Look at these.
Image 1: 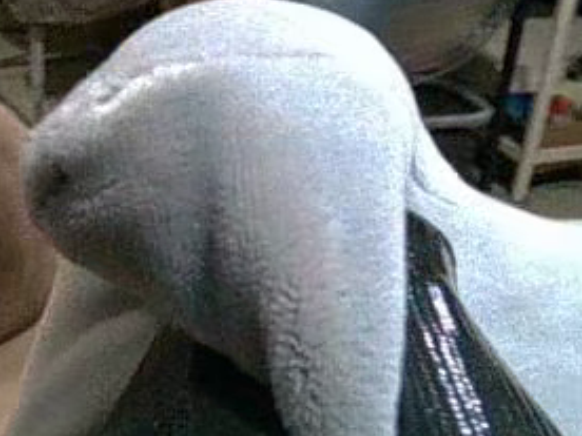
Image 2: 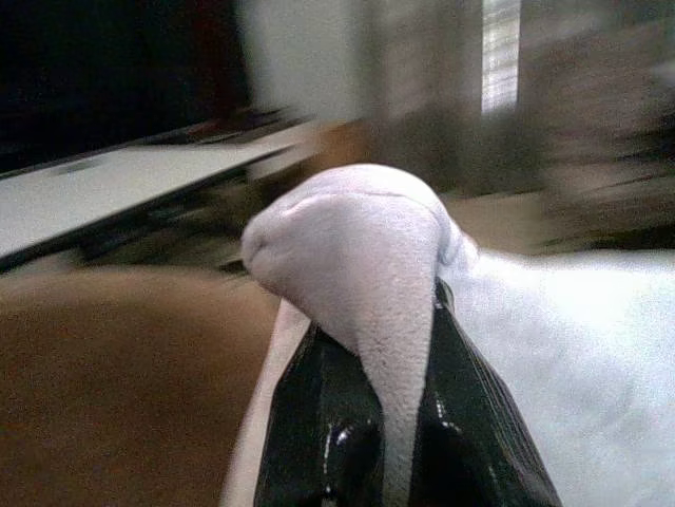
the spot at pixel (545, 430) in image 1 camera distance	0.066 m
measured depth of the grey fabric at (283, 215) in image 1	0.064 m
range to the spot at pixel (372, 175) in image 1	0.067 m
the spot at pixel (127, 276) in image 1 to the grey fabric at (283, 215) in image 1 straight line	0.016 m
